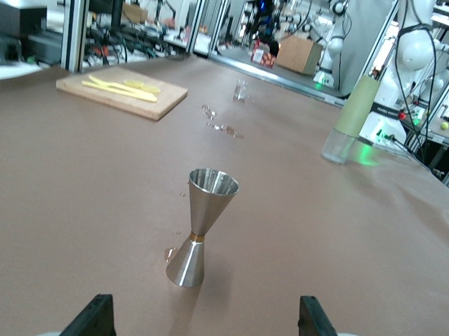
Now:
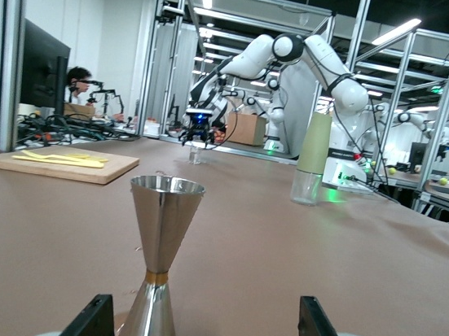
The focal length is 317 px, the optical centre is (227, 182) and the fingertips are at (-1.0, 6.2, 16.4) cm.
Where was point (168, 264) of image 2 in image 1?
[206, 231]
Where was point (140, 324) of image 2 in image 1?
[182, 263]
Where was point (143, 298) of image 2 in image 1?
[186, 248]
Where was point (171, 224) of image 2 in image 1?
[212, 211]
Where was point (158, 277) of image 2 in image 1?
[198, 237]
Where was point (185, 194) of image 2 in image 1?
[226, 193]
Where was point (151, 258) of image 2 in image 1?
[196, 227]
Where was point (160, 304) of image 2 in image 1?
[197, 253]
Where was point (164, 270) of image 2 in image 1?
[203, 234]
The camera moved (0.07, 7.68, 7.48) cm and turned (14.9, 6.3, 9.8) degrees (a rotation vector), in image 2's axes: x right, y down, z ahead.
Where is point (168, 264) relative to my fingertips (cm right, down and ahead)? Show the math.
Match in image 1: (206, 231)
Lens distortion: small
Corrected for the turn = (206, 231) rotated by (-14.9, -6.3, -9.8) degrees = (184, 328)
Shift in y = 328 − 264 = 64 px
Pixels from centre = 328 − 182 = 146 px
Depth = (focal length × move down − pixels from centre × move ahead) ÷ shift = (317 × 7.68 − 146 × 7.48) ÷ 64 = (2434.56 − 1092.08) ÷ 64 = 1342.48 ÷ 64 = 21.0 cm
Right of the camera = (x − centre x) × depth ÷ focal length = (168 − 227) × 21.0 ÷ 317 = -3.9 cm
Down from the camera = (y − centre y) × depth ÷ focal length = (264 − 182) × 21.0 ÷ 317 = 5.4 cm
From the fingertips = (right, down, depth) − fingertips = (-3.9, 5.4, 21.0) − (-1.0, 6.2, 16.4) = (-2.9, -0.8, 4.6) cm
Would closing now pinch that exact spot? no
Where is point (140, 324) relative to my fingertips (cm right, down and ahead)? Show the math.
Match in image 1: (182, 263)
Lens distortion: small
Corrected for the turn = (182, 263) rotated by (-14.9, -6.3, -9.8) degrees = (163, 373)
Shift in y = 373 − 324 = 49 px
Pixels from centre = 373 − 182 = 191 px
Depth = (focal length × move down − pixels from centre × move ahead) ÷ shift = (317 × 7.68 − 191 × 7.48) ÷ 49 = (2434.56 − 1428.68) ÷ 49 = 1005.88 ÷ 49 = 20.5 cm
Right of the camera = (x − centre x) × depth ÷ focal length = (140 − 227) × 20.5 ÷ 317 = -5.6 cm
Down from the camera = (y − centre y) × depth ÷ focal length = (324 − 182) × 20.5 ÷ 317 = 9.2 cm
From the fingertips = (right, down, depth) − fingertips = (-5.6, 9.2, 20.5) − (-1.0, 6.2, 16.4) = (-4.6, 3.0, 4.1) cm
Would closing now pinch that exact spot? no
